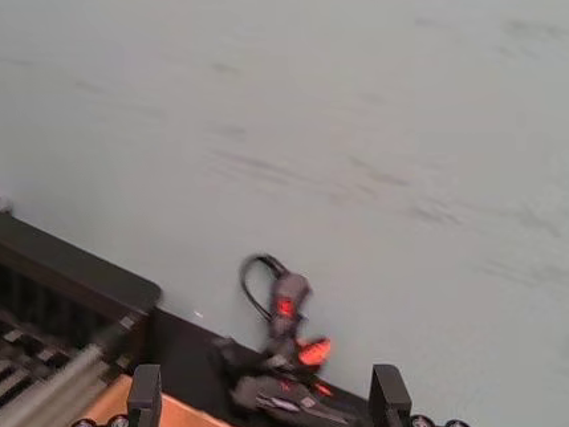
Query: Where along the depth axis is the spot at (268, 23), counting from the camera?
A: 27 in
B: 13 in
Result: B
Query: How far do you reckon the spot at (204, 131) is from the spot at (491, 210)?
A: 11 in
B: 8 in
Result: B
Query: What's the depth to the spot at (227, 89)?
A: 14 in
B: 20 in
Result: A
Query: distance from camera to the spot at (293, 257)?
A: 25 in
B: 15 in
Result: B
